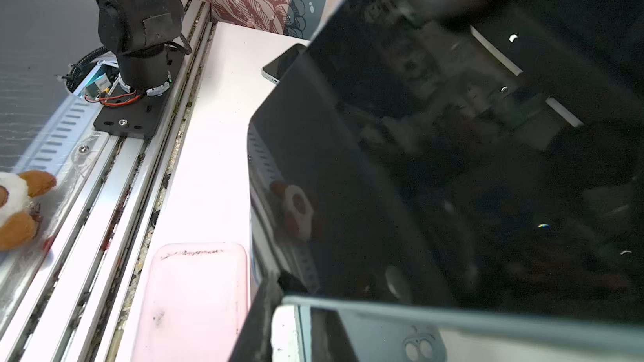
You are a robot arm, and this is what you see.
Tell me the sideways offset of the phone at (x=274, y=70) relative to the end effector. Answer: 29 millimeters left to line up with the phone at (x=274, y=70).
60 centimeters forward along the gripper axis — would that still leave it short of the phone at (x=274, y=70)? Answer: no
